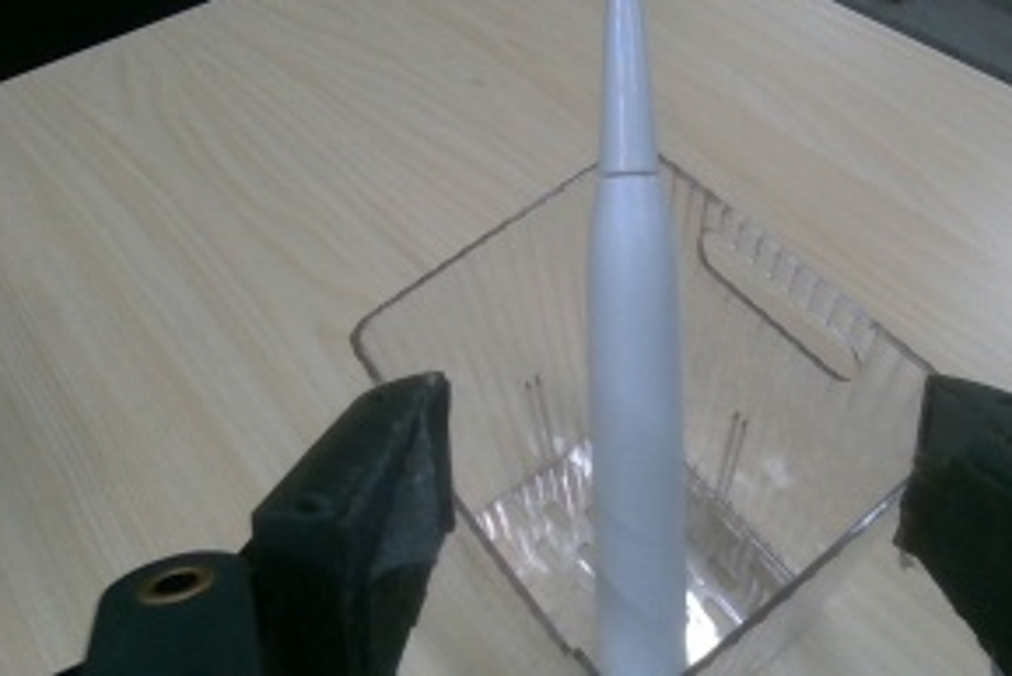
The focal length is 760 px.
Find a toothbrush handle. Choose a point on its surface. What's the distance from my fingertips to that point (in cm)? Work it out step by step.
Where the fingertips would meet: at (671, 415), depth ≈ 11.2 cm
Toothbrush handle: at (635, 387), depth ≈ 18.7 cm
Ahead = object depth - fingertip depth = 18.7 - 11.2 = 7.5 cm
Right of the fingertips ≈ -0.3 cm
Down from the fingertips ≈ -0.3 cm
Total distance = √(ahead² + right² + down²) = √(7.5² + (-0.3)² + (-0.3)²) = 7.5 cm
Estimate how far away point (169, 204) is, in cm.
36.1
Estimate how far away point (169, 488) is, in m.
0.27
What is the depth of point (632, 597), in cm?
19.4
